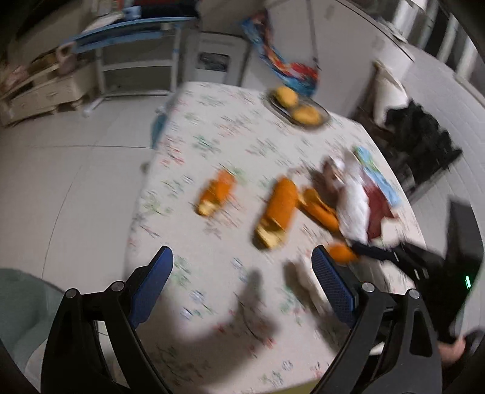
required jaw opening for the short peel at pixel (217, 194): 0.02m
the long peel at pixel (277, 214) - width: 0.03m
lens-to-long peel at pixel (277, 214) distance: 0.18m
